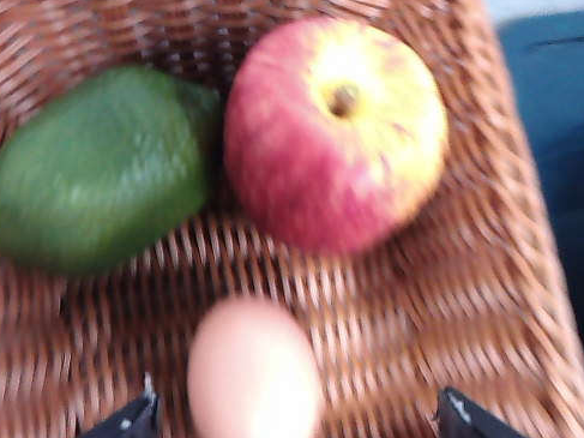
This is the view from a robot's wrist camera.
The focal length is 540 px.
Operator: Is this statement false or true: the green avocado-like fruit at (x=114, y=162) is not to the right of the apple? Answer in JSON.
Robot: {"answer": "true"}
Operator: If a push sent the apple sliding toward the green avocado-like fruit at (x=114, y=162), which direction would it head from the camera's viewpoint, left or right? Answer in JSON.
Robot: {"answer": "left"}
